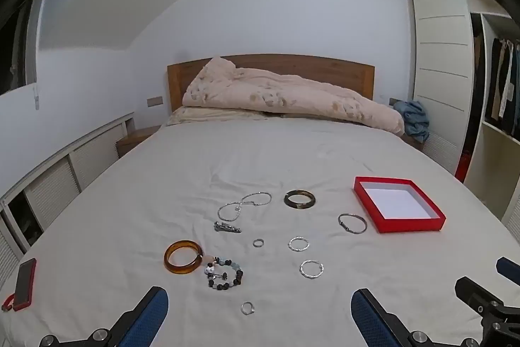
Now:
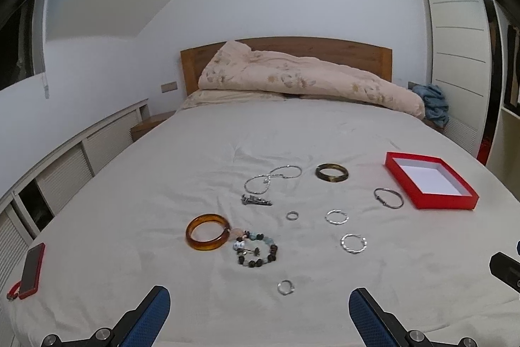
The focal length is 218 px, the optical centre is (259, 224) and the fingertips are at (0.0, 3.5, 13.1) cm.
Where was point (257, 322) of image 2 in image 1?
[223, 336]
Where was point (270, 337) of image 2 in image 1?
out of view
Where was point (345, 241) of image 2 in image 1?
[303, 267]
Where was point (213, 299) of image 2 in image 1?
[188, 317]
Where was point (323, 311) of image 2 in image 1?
[280, 330]
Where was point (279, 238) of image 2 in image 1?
[245, 263]
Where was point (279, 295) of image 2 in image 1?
[242, 315]
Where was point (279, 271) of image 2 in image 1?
[243, 294]
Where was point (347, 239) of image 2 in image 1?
[306, 265]
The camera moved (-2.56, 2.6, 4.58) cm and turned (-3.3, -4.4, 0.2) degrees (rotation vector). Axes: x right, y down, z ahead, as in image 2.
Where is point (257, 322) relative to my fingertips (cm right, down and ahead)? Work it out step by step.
Same point in image 1: (223, 336)
Lens distortion: too large to triangulate
Depth ≈ 23.1 cm
Right of the camera ≈ -0.3 cm
Down from the camera ≈ 11.0 cm
From the fingertips = (right, down, depth) − fingertips = (-0.3, 11.0, 23.1) − (0.0, 3.5, 13.1) = (-0.3, 7.5, 10.0) cm
Between the fingers? no
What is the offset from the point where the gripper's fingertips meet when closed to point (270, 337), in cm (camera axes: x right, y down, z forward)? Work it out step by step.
Same point in image 1: out of view, so can't triangulate
Depth ≈ 21.5 cm
Right of the camera ≈ 1.1 cm
Down from the camera ≈ 12.3 cm
From the fingertips = (right, down, depth) − fingertips = (1.1, 12.3, 21.5) − (0.0, 3.5, 13.1) = (1.1, 8.8, 8.4) cm
Between the fingers? no
